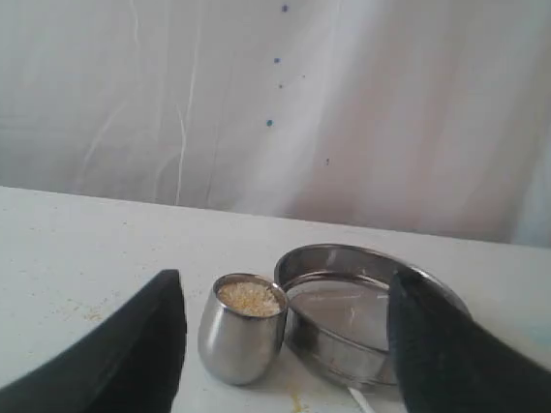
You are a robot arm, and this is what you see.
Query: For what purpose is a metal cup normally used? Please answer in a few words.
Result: Holding drinks or small contents
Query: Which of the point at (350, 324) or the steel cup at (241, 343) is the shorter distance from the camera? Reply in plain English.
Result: That's the steel cup.
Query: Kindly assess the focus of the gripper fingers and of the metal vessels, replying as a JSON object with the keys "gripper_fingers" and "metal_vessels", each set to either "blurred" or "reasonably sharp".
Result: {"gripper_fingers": "blurred", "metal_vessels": "reasonably sharp"}
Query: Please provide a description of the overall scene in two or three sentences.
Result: A metal cup filled with pale, grain-like material stands beside a wide, shallow round metal vessel on a white surface. Pale sheeting with a few dark spots hangs behind them, and small bits of material are scattered on the surface. Two dark, blurred gripper fingers intrude from the lower part of the view.
